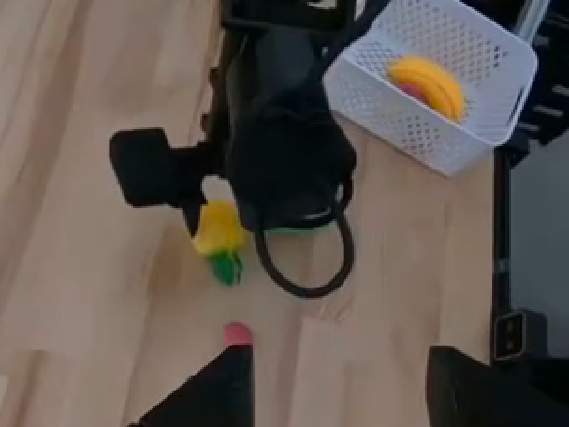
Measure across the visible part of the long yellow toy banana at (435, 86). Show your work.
Real size ≈ 9.0 cm
Edge pixels: (395, 61), (465, 105)
Size in the image = √((465 - 395)² + (105 - 61)²) = 83 px
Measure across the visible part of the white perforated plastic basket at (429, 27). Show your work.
Real size ≈ 17.0 cm
Edge pixels: (394, 144), (475, 12)
Size in the image = √((475 - 394)² + (144 - 12)²) = 155 px
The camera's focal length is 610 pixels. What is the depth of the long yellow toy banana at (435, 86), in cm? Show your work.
Depth = focal length · real size / size in the image = 610 · 9.0 / 83 = 66.1 cm
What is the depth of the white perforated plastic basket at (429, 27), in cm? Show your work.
Depth = focal length · real size / size in the image = 610 · 17.0 / 155 = 66.9 cm
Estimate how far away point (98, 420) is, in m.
0.491
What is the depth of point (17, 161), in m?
0.545
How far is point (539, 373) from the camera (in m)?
0.567
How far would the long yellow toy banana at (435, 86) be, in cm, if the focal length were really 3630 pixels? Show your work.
Depth = focal length · real size / size in the image = 3630 · 9.0 / 83 = 393.6 cm
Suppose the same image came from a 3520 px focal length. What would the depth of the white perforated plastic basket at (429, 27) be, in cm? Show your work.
Depth = focal length · real size / size in the image = 3520 · 17.0 / 155 = 386.1 cm
